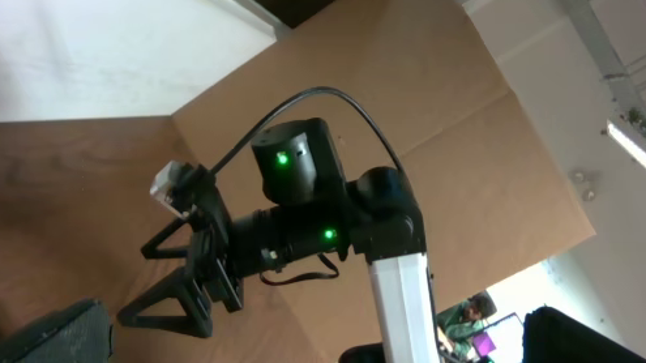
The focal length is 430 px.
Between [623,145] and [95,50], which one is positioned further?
[623,145]

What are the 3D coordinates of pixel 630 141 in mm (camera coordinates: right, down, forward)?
(2154, -279, 2950)

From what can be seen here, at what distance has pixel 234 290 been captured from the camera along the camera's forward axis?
1.267 ft

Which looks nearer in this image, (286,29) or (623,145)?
(286,29)

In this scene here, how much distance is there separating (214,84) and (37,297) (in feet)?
2.299

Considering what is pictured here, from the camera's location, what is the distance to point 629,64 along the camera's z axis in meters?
2.790

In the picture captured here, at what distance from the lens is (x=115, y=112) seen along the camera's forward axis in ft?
2.935

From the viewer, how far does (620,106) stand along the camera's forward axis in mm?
3102

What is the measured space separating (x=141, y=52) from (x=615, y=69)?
128.82 inches

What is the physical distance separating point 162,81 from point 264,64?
0.931 feet

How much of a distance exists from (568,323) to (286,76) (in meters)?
1.047

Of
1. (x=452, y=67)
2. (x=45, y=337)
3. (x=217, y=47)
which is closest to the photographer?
(x=45, y=337)

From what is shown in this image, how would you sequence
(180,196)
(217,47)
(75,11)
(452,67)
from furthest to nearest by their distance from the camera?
(452,67), (217,47), (75,11), (180,196)

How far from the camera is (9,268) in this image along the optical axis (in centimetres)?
53.8

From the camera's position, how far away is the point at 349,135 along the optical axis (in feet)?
3.525

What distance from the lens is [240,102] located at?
3.636ft

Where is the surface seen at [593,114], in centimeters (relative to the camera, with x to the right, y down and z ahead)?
(202.7, -50.5, 316.6)

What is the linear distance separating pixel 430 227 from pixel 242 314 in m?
0.506

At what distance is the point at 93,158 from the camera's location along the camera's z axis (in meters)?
0.788

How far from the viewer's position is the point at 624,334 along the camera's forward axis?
3361 millimetres

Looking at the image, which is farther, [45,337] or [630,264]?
[630,264]

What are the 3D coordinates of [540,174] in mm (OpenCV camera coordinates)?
(522, -17, 1016)

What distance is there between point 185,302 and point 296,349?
828 millimetres
